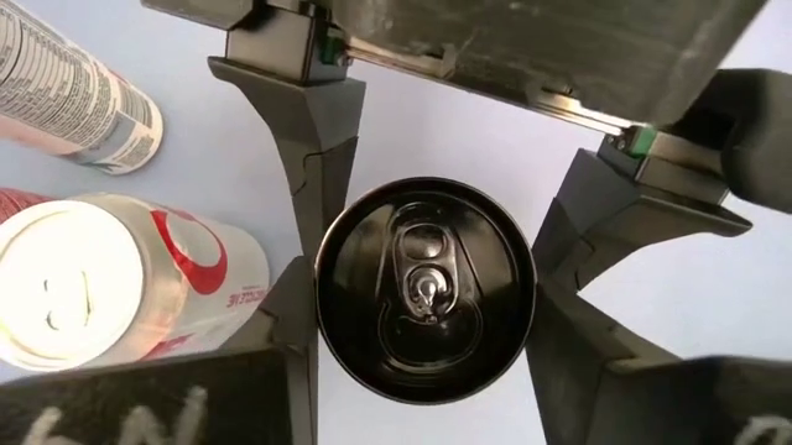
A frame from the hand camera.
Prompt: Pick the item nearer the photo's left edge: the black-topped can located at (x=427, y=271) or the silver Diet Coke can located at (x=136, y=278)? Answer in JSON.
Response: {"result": "the silver Diet Coke can"}

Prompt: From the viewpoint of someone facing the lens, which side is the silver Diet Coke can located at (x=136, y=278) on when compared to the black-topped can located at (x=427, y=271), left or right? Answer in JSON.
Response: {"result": "right"}

